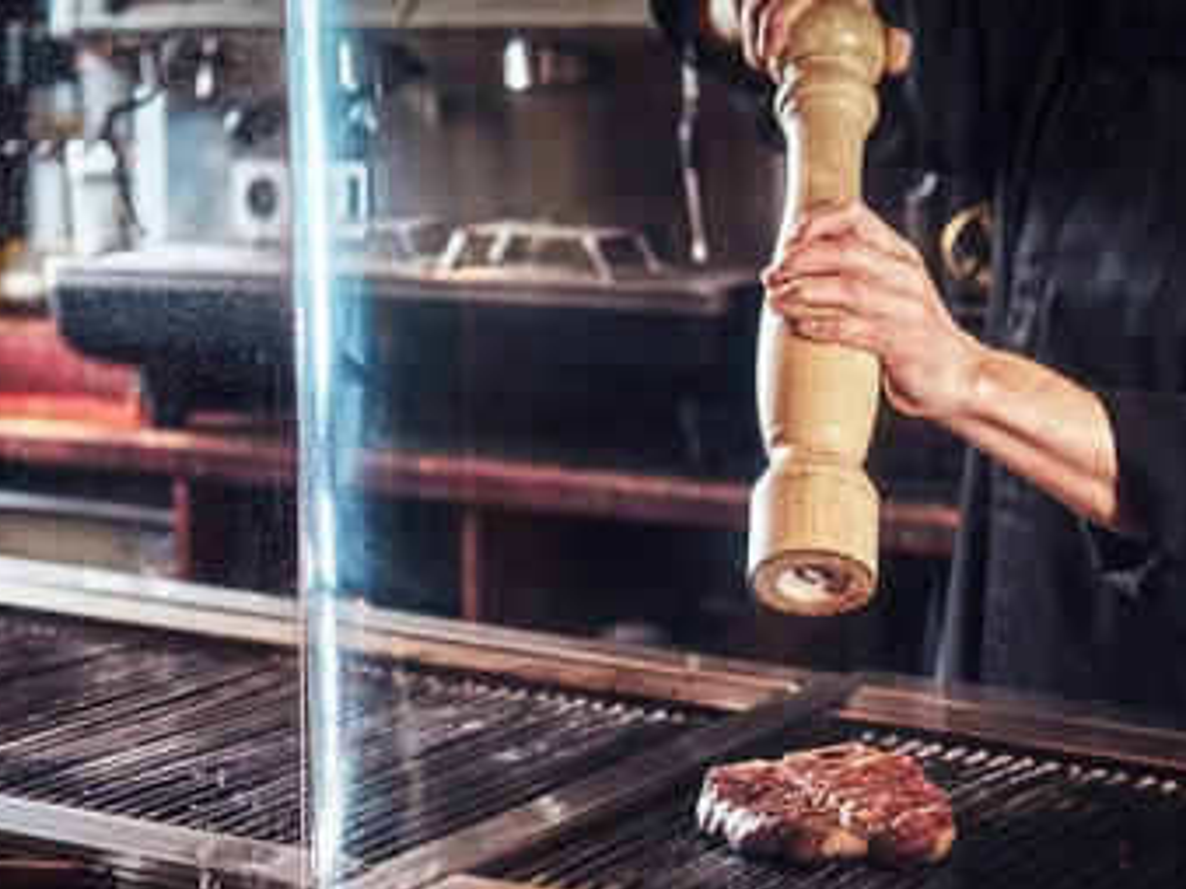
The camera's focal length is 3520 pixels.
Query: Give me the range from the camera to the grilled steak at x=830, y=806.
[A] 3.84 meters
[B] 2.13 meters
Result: B
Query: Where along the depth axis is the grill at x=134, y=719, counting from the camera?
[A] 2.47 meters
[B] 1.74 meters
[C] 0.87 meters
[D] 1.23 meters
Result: A
